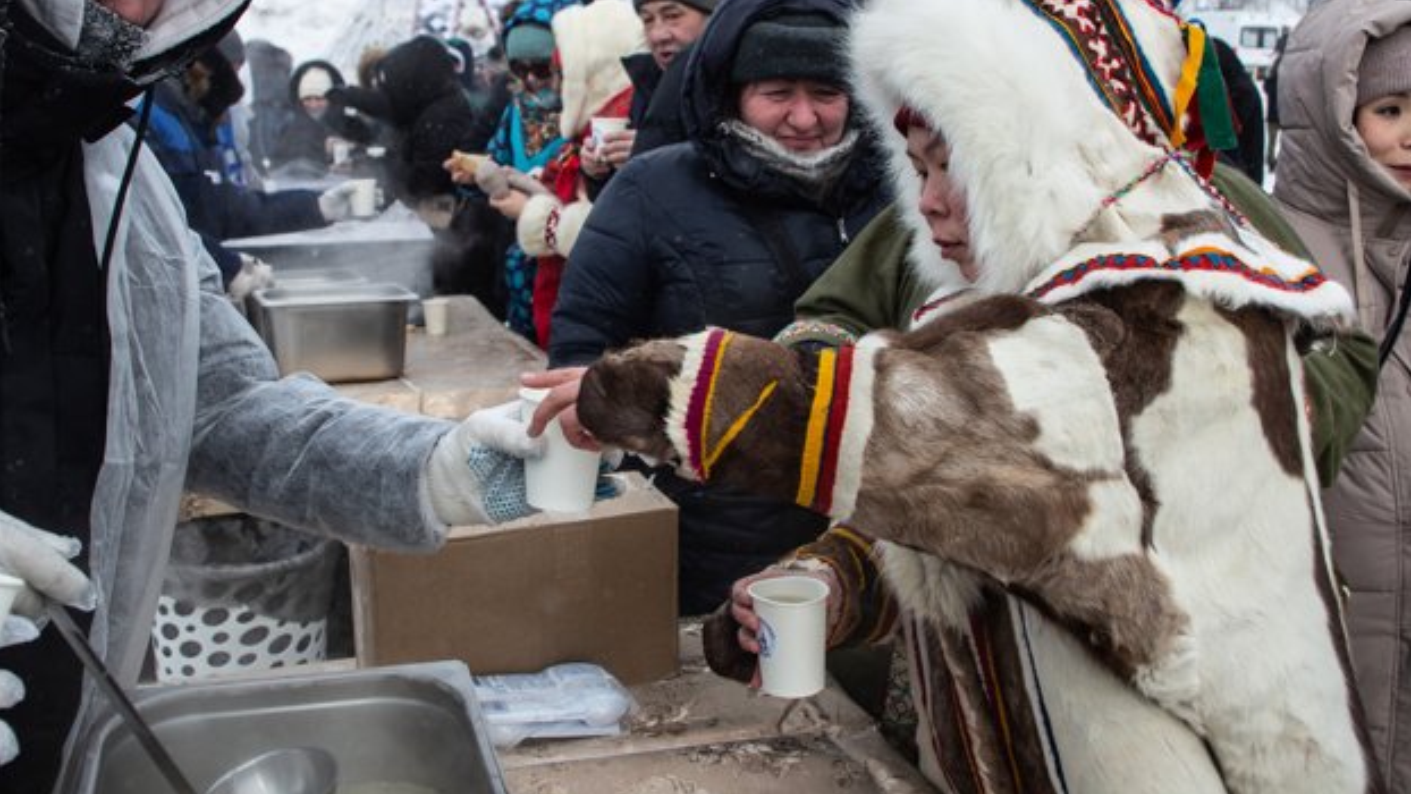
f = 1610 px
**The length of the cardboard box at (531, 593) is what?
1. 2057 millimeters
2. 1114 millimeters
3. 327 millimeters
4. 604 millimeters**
3. 327 millimeters

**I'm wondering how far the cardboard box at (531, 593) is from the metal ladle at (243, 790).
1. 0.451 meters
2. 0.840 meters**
1. 0.451 meters

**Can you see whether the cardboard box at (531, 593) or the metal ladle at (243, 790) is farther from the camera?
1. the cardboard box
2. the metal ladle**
1. the cardboard box

